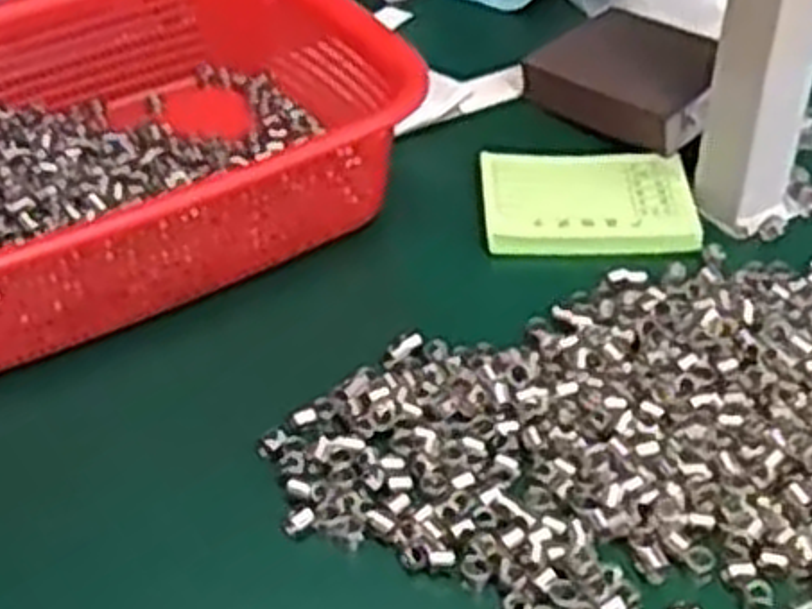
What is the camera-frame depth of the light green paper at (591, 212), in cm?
60.8
